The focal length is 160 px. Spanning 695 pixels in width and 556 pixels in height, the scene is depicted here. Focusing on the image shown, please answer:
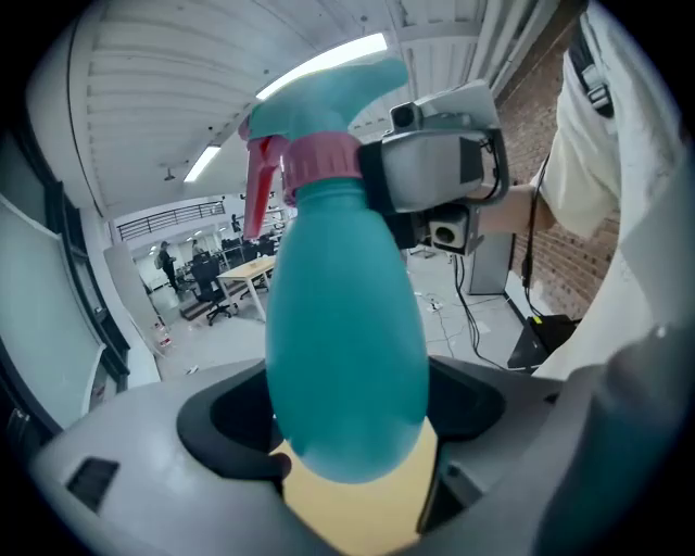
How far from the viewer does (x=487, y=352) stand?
3.891 ft

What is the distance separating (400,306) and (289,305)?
5.0 centimetres

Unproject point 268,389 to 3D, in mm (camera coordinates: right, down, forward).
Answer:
(-45, 65, 80)

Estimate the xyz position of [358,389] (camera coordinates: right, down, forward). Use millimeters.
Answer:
(6, 50, 65)

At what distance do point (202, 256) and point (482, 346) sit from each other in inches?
148.65

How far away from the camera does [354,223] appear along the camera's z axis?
0.072 m

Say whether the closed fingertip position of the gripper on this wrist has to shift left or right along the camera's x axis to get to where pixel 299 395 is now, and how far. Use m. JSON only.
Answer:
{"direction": "left", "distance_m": 0.031}

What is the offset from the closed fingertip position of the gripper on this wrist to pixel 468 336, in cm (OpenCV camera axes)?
(126.5, 54.7, 131.1)

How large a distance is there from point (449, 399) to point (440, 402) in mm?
10

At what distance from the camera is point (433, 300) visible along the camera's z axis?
2.102 metres

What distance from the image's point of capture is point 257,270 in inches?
82.17

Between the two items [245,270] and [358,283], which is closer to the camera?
[358,283]

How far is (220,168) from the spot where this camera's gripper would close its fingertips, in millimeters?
3971

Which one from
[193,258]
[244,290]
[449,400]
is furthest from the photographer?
[244,290]

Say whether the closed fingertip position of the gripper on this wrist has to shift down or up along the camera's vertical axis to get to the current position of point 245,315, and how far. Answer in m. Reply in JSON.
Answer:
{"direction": "down", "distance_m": 0.559}

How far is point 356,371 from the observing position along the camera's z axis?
0.065m

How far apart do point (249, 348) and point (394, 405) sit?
7.224ft

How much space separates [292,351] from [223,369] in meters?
0.044

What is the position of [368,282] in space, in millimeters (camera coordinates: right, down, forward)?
(10, 2, 69)

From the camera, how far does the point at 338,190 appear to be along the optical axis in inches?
2.81

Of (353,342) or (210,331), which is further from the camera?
(210,331)

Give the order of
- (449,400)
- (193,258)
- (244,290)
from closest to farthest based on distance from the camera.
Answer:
(449,400) < (193,258) < (244,290)

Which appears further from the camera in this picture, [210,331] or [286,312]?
[210,331]

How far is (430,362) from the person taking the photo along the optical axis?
85 millimetres

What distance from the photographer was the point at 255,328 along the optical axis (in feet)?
6.863

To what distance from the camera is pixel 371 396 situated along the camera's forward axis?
0.065 m

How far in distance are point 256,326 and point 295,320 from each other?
251.5 centimetres
